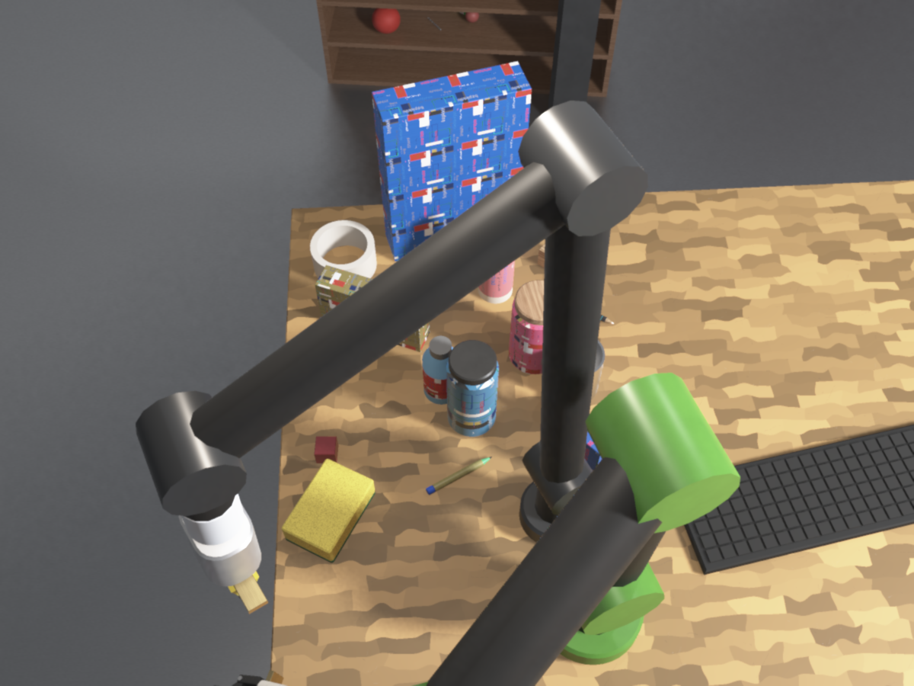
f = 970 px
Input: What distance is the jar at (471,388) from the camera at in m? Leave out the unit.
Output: 1.23
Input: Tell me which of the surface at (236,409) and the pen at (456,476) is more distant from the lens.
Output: pen at (456,476)
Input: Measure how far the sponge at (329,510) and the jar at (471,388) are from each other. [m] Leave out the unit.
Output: 0.24
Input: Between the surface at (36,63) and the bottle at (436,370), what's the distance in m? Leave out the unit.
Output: 2.24
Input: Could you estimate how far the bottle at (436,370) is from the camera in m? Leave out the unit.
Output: 1.30
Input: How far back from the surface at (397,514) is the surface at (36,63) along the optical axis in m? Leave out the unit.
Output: 1.66
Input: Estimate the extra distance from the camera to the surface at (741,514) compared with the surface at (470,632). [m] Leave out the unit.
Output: 0.41
